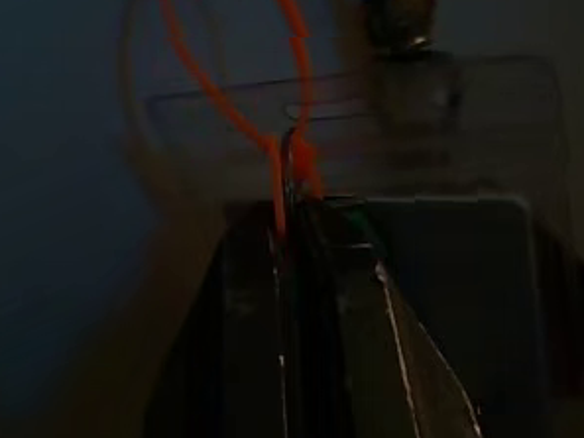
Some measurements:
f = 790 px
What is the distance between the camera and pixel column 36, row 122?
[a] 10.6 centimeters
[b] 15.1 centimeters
b
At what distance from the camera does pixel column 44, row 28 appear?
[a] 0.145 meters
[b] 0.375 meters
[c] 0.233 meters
a
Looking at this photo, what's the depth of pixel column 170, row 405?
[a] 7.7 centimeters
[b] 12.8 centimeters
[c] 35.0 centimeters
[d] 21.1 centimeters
a
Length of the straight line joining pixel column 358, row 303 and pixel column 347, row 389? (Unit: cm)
1.2 centimeters
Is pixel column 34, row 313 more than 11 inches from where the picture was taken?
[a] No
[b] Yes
a
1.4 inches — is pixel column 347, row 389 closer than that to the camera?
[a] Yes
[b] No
b
